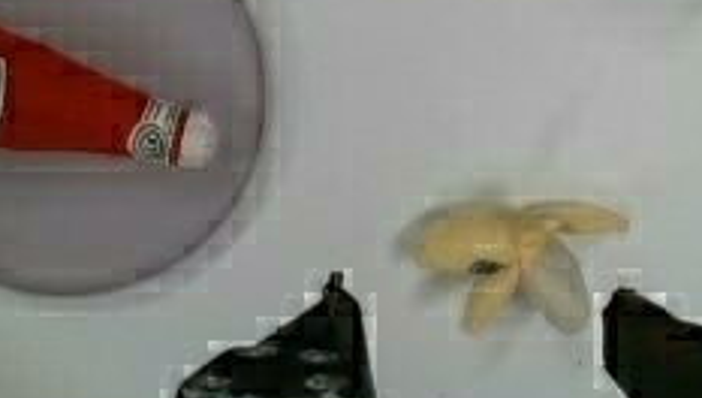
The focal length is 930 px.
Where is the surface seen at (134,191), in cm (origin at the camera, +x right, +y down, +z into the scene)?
(-13.5, -0.5, 57.4)

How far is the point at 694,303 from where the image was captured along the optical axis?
60.6 centimetres

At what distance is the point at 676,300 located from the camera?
1.983 ft

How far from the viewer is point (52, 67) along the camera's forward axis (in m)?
0.52

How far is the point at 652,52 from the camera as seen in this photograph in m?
0.60

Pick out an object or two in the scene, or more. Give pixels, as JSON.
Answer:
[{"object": "white table", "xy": [495, 37]}]

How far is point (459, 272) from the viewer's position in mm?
594

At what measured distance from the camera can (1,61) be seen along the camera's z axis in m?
0.51

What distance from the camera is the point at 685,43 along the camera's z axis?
1.966ft

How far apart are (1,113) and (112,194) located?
8.8 centimetres

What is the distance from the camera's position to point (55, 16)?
1.854 feet

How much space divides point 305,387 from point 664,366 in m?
0.07

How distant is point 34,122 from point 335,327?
0.42 meters

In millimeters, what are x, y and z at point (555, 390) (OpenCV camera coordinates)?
(129, 121, 601)

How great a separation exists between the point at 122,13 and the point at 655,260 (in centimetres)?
37.0
